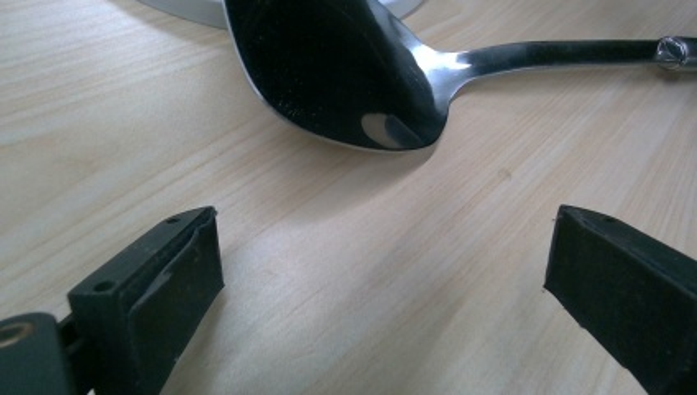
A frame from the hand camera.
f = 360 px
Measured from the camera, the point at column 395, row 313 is 0.109 m away.
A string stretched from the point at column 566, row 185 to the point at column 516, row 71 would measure 0.062 m.
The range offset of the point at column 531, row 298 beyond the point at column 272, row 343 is 0.023 m.
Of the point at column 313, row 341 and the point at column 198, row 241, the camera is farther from the point at column 313, row 341.
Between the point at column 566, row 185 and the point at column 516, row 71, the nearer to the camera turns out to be the point at column 566, row 185.
